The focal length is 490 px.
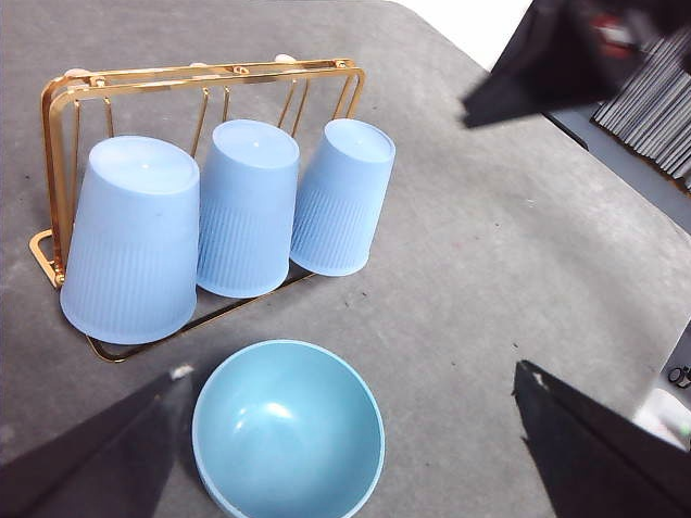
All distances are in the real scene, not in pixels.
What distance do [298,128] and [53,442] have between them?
1.866ft

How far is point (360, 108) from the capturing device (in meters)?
0.71

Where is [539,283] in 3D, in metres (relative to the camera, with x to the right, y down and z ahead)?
(0.232, 0.030, 0.588)

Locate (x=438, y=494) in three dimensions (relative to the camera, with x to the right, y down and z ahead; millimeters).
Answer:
(70, 177, 369)

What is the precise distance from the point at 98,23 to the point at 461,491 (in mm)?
661

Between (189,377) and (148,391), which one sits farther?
(189,377)

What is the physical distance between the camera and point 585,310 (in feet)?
1.92

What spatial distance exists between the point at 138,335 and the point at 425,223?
0.37 metres

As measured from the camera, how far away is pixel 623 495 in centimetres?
7.9

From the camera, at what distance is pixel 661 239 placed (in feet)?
2.53

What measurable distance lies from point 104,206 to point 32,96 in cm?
32.2

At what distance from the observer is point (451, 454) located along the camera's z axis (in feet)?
1.30

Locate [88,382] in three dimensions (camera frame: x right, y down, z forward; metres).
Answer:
(-0.173, 0.084, 0.338)

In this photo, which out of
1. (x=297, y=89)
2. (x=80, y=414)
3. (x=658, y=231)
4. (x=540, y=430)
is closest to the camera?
(x=540, y=430)

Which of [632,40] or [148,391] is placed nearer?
[148,391]

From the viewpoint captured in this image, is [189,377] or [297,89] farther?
[297,89]

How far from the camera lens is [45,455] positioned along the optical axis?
3.26 inches

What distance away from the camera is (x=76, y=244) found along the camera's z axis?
11.55 inches

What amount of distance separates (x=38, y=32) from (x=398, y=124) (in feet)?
1.50

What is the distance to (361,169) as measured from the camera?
0.36m

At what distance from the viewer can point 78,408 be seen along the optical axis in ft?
1.06

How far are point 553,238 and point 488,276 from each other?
0.16m

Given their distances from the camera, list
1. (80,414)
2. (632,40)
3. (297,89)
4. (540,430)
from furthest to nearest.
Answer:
(297,89) → (80,414) → (632,40) → (540,430)
